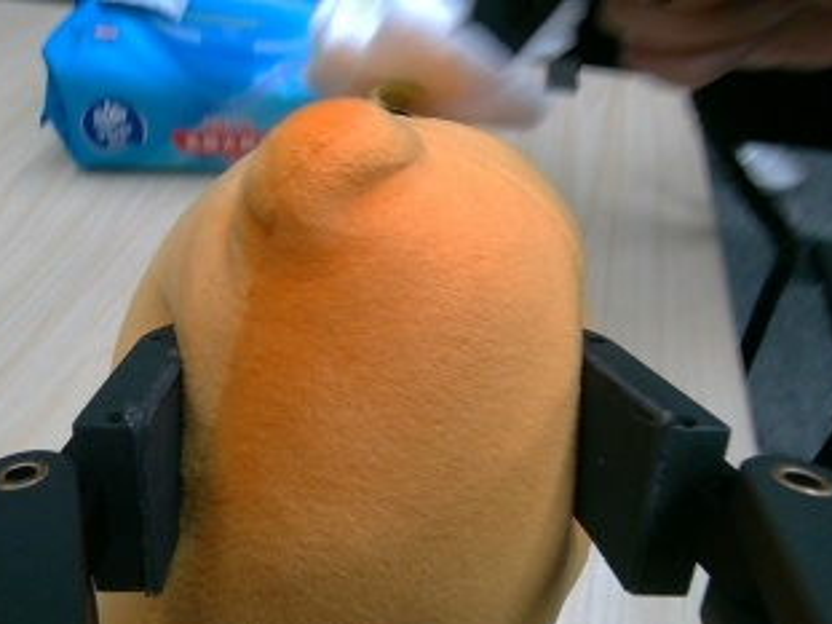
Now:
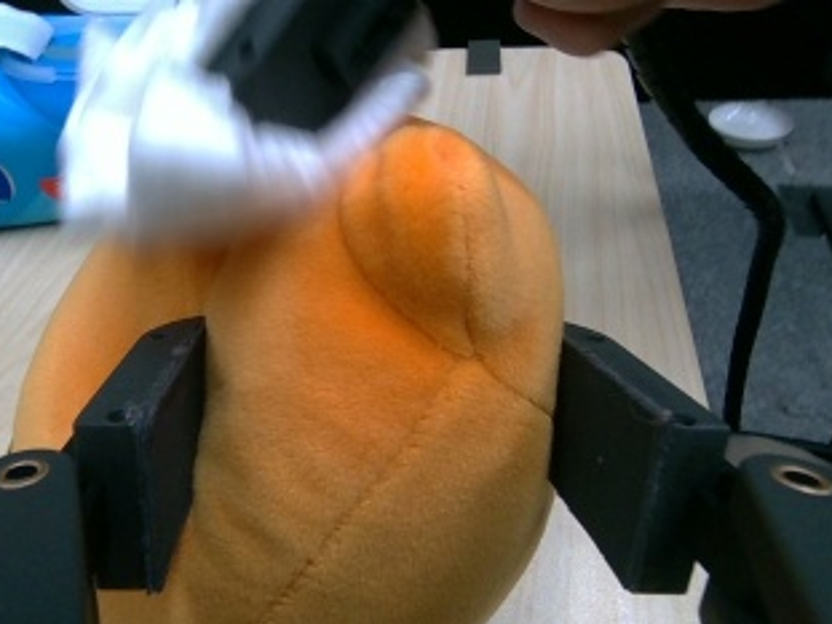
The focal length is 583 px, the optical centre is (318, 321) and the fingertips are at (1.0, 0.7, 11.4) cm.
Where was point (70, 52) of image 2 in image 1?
[210, 16]
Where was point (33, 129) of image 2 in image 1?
[176, 83]
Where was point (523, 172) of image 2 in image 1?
[591, 186]
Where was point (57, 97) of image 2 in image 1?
[203, 55]
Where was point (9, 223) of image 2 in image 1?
[133, 164]
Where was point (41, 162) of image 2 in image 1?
[177, 113]
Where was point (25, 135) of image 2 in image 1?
[167, 87]
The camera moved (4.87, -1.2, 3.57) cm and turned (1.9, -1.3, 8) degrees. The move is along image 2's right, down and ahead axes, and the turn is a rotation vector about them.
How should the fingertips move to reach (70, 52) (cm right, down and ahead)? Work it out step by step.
In image 1: (210, 16)
Lens distortion: small
Corrected for the turn = (210, 16) rotated by (-1.9, 1.3, -8) degrees = (186, 58)
Disparity in x = 186 - 70 = 116 px
Pixels from centre = 186 - 318 = -132 px
Depth = (focal length * move right - pixels from centre * move ahead) / disparity = (583 * 4.87 - (-132) * 3.57) / 116 = (2839.21 - (-471.24)) / 116 = 3310.45 / 116 = 28.5 cm
Right of the camera ≈ -12.2 cm
Down from the camera ≈ -13.3 cm
Offset = (right, down, depth) - fingertips = (-12.2, -13.3, 28.5) - (1.0, 0.7, 11.4) = (-13.2, -14.0, 17.1) cm
Between the fingers? no
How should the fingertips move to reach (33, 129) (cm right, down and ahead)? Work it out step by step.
In image 1: (176, 83)
Lens distortion: small
Corrected for the turn = (176, 83) rotated by (-1.9, 1.3, -8) degrees = (162, 127)
Disparity in x = 162 - 33 = 129 px
Pixels from centre = 162 - 318 = -156 px
Depth = (focal length * move right - pixels from centre * move ahead) / disparity = (583 * 4.87 - (-156) * 3.57) / 129 = (2839.21 - (-556.92)) / 129 = 3396.13 / 129 = 26.3 cm
Right of the camera = (x - centre x) * depth / focal length = (33 - 318) * 26.3 / 583 = -12.9 cm
Down from the camera = (y - centre y) * depth / focal length = (129 - 321) * 26.3 / 583 = -8.7 cm
Offset = (right, down, depth) - fingertips = (-12.9, -8.7, 26.3) - (1.0, 0.7, 11.4) = (-13.9, -9.4, 14.9) cm
Between the fingers? no
